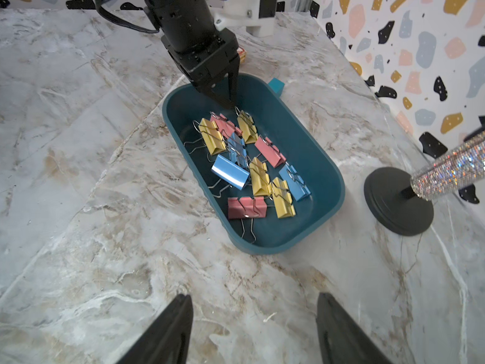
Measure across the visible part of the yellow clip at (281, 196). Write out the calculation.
Physical size ≈ 5.5 cm
Edge pixels: (277, 177), (287, 217)
Size in pixels = √((287 - 277)² + (217 - 177)²) = 41 px
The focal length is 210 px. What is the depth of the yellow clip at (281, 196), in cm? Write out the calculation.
Depth = focal length × physical size / size in pixels = 210 × 5.5 / 41 = 28.2 cm
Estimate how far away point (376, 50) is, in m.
0.490
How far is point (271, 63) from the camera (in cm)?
46.5
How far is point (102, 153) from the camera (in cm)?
29.3
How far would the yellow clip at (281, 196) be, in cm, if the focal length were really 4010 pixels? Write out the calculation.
Depth = focal length × physical size / size in pixels = 4010 × 5.5 / 41 = 537.9 cm
